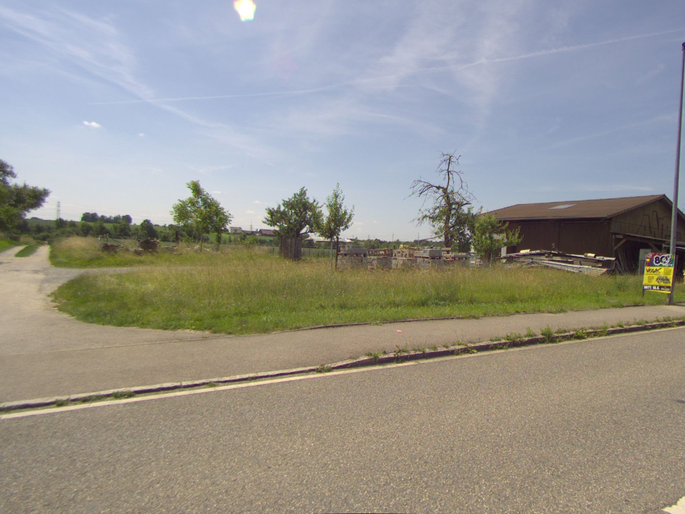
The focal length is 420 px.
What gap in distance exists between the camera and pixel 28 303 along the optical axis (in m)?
10.5

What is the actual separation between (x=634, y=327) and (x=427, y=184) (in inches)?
719

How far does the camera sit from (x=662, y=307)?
37.1 ft

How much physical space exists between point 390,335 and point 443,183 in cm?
2128

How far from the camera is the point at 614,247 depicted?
31386 millimetres

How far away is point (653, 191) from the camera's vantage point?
34.4m

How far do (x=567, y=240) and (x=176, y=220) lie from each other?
3135cm

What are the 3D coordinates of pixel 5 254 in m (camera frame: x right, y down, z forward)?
(-19.92, -0.14, 26.33)

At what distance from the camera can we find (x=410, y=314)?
8450 millimetres

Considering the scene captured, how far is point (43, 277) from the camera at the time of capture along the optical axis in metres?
16.1

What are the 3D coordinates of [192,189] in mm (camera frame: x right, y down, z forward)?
(-11234, -4893, 32496)

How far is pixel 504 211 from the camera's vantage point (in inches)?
1527

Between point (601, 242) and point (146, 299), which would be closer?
point (146, 299)

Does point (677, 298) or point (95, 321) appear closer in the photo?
point (95, 321)

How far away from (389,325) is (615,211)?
31.7m

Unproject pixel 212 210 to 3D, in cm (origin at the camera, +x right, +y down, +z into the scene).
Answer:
(-947, -325, 3170)

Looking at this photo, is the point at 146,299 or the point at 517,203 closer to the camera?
the point at 146,299

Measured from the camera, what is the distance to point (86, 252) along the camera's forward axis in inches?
929

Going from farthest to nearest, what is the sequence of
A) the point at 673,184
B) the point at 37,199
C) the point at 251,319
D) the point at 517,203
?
the point at 37,199 > the point at 517,203 > the point at 673,184 > the point at 251,319

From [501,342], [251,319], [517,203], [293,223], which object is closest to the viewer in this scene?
[501,342]

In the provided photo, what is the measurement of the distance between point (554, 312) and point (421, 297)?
316 cm

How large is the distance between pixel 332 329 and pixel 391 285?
3864 millimetres

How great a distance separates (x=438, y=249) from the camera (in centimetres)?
1941
